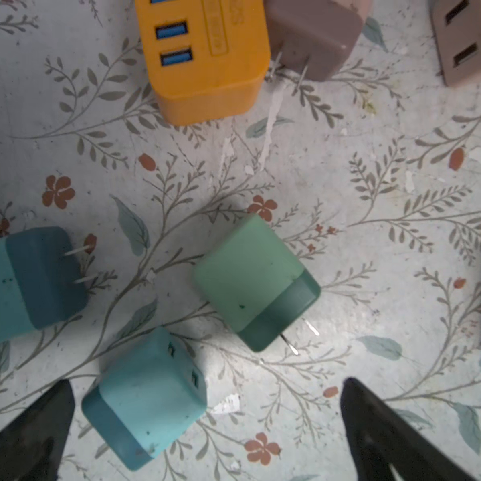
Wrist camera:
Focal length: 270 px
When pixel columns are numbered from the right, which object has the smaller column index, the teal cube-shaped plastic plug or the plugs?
the plugs
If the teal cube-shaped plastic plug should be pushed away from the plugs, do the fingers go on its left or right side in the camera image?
right
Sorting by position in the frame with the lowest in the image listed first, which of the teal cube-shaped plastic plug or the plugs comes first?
the teal cube-shaped plastic plug
